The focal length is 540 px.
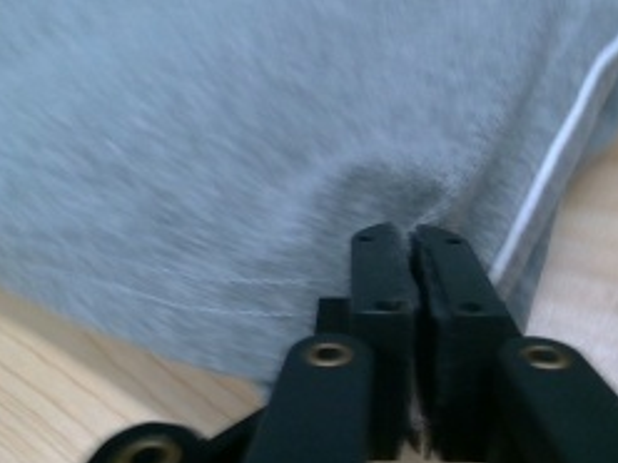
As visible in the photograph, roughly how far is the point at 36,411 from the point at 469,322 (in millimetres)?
114

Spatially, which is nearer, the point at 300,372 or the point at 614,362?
the point at 300,372

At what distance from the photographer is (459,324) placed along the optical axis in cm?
7.3

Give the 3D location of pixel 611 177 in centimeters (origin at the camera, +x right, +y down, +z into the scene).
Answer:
(8.2, -1.5, 14.0)

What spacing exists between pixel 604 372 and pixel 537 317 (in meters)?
0.02

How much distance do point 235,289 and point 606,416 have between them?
0.203ft

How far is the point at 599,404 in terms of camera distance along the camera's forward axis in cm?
5.9

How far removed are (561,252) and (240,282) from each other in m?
0.08

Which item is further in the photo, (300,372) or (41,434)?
(41,434)

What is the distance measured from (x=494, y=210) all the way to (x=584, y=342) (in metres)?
0.04

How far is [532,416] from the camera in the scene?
6.0 centimetres

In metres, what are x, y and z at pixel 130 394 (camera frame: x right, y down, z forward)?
(-0.043, 0.040, 0.134)

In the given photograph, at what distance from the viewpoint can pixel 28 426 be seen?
135 millimetres

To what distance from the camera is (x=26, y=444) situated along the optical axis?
13.3cm

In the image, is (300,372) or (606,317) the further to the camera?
(606,317)

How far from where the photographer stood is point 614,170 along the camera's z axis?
0.14m

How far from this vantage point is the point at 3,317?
6.04 inches

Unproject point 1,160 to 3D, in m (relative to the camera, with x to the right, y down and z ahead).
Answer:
(-0.065, -0.015, 0.122)

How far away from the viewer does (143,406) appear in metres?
0.13

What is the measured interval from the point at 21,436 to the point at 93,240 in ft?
0.20

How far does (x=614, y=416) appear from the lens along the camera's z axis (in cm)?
5.7
